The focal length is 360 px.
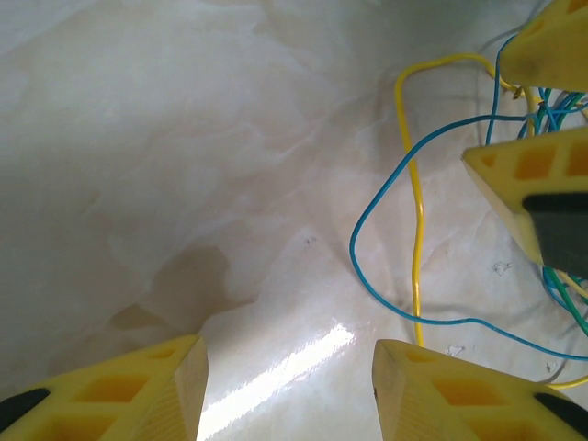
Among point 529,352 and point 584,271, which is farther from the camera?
point 529,352

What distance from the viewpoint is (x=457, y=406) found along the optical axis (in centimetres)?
6.1

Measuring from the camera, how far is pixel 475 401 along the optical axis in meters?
0.071

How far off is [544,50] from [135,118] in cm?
13.8

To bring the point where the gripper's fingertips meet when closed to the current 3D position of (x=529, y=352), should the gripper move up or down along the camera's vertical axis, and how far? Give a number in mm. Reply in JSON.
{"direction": "down", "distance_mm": 36}

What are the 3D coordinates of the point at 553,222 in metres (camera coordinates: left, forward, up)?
(-0.067, 0.090, 0.000)

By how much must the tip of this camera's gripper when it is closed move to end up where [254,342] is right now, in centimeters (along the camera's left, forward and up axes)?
(1.2, 3.2, -0.7)

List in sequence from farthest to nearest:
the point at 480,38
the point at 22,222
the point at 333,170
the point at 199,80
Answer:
the point at 480,38 > the point at 333,170 > the point at 199,80 > the point at 22,222

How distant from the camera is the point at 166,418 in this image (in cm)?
6.7

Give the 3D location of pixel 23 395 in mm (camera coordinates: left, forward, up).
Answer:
(47, 63, -30)

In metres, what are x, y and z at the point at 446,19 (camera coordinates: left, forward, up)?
(-0.077, 0.174, 0.099)

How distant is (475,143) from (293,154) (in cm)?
10.4

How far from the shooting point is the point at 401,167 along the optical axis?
0.511ft

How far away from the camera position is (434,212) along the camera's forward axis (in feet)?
0.544

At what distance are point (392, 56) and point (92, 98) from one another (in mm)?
122

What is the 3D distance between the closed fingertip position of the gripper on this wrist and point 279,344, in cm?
3.7

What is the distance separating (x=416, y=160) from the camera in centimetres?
16.2

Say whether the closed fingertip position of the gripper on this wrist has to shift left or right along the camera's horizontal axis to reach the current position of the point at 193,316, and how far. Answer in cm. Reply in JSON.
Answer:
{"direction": "left", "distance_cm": 3.1}

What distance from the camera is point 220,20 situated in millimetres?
124

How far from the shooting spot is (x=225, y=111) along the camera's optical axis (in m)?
0.124

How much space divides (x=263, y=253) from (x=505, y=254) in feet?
0.448

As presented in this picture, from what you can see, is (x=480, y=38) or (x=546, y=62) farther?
(x=480, y=38)

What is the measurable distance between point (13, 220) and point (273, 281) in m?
0.079

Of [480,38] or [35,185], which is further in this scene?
[480,38]

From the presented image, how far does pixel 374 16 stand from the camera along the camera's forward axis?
0.154 meters

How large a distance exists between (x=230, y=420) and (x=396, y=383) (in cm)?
6.9

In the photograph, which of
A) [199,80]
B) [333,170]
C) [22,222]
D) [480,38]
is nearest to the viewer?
[22,222]
